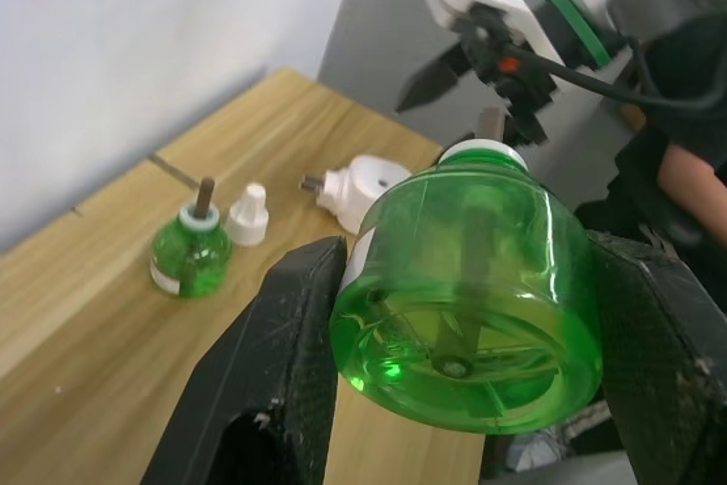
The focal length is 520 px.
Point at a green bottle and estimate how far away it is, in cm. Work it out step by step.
Position in the image: (464, 328)
Edge pixels: (336, 302), (592, 276)
Size in pixels = √((592 − 336)² + (302 − 276)²) = 257 px
Actual size ≈ 4.1 cm
Depth = focal length × actual size ÷ size in pixels = 520 × 4.1 ÷ 257 = 8.3 cm
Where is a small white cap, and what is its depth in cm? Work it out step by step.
Position in the image: (245, 226)
Edge pixels: (228, 214), (267, 214)
Size in pixels = 267 − 228 = 39 px
Actual size ≈ 2.5 cm
Depth = focal length × actual size ÷ size in pixels = 520 × 2.5 ÷ 39 = 33.3 cm
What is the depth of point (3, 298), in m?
0.27
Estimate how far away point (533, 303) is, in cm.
7.2
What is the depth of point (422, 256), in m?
0.08
